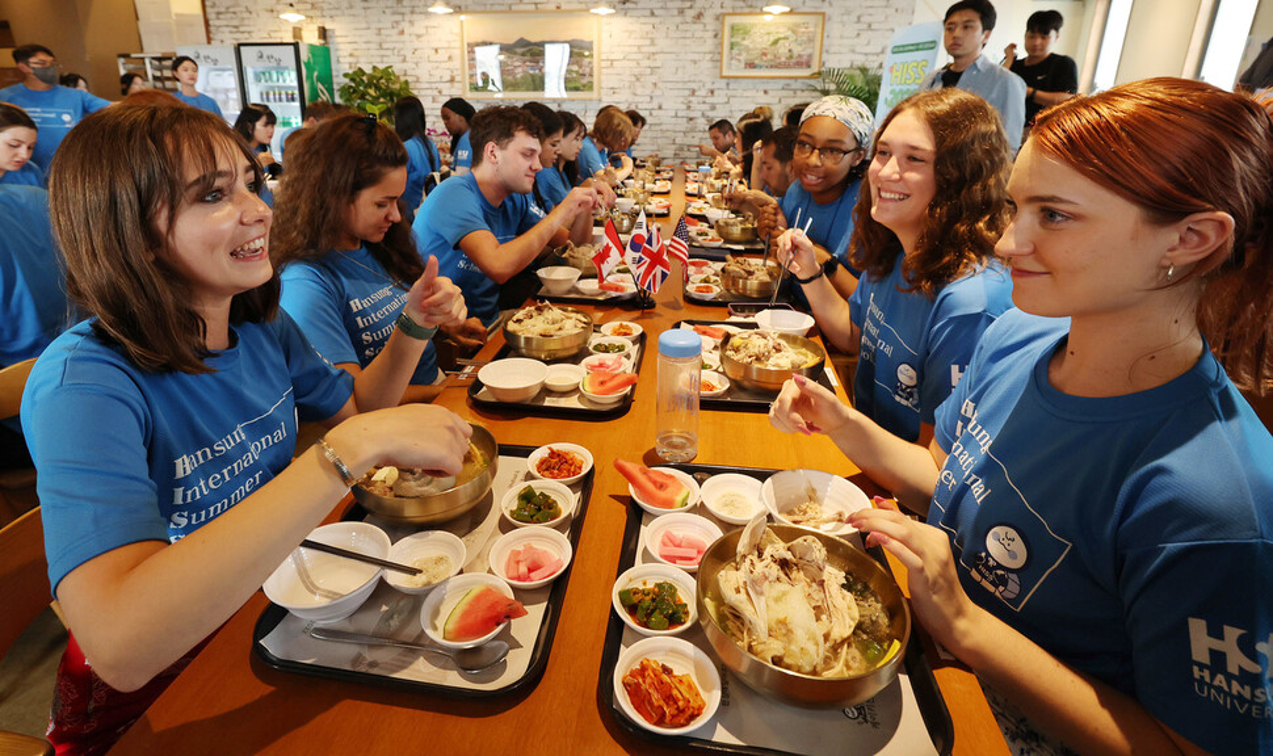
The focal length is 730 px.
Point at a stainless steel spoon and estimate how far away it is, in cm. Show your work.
Position in the image: (458, 656)
Edge pixels: (306, 630), (503, 659)
Span in pixels = √((503 - 306)² + (659 - 630)²) = 199 px
True span ≈ 18.5 cm
Depth = focal length × true span / span in pixels = 730 × 18.5 / 199 = 67.9 cm
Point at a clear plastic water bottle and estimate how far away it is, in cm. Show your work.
Position in the image: (677, 395)
Edge pixels: (675, 461), (681, 330)
Span in pixels = √((681 - 675)² + (461 - 330)²) = 131 px
True span ≈ 18.5 cm
Depth = focal length × true span / span in pixels = 730 × 18.5 / 131 = 103.1 cm
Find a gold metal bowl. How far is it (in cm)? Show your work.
Position in the image: (785, 677)
Edge pixels: (696, 593), (900, 659)
Span in pixels = √((900 - 696)² + (659 - 593)²) = 214 px
True span ≈ 18.6 cm
Depth = focal length × true span / span in pixels = 730 × 18.6 / 214 = 63.4 cm
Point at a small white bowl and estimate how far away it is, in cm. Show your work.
Position in the image: (328, 574)
Edge pixels: (280, 605), (387, 536)
Span in pixels = √((387 - 280)² + (605 - 536)²) = 127 px
True span ≈ 13.3 cm
Depth = focal length × true span / span in pixels = 730 × 13.3 / 127 = 76.4 cm
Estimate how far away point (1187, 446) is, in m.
0.61
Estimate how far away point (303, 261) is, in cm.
125.0
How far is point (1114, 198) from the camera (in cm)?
63.1
